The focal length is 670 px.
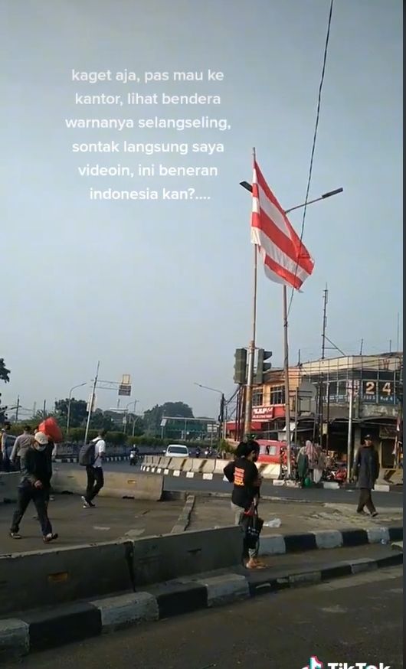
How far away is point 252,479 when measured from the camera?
827 centimetres

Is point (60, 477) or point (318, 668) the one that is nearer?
point (318, 668)

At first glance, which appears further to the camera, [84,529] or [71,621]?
[84,529]

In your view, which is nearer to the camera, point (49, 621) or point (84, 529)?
point (49, 621)

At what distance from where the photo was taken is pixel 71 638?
5582 millimetres

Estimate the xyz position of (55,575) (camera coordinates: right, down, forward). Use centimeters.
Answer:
(-132, 216, 601)

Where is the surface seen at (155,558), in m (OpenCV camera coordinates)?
(-0.50, 2.34, 7.03)

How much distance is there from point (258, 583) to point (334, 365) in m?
42.2

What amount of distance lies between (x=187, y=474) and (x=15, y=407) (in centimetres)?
4023

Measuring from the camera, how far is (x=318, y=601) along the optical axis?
7023 mm

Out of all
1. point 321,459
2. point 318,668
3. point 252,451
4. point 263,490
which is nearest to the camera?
point 318,668

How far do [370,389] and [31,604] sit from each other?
121ft

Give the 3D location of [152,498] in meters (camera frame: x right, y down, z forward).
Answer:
(-1.20, 3.95, 16.16)

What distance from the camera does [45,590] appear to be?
591 centimetres

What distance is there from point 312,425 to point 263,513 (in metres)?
23.5

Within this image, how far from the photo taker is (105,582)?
648 cm

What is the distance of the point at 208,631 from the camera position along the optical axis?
5867mm

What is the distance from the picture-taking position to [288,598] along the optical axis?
23.5ft

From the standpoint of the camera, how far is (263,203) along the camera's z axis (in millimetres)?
15320

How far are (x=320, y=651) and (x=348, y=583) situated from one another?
300cm

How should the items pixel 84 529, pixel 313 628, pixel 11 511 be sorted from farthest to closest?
1. pixel 11 511
2. pixel 84 529
3. pixel 313 628

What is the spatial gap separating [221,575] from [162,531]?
327 cm

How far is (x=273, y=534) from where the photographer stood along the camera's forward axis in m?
9.76
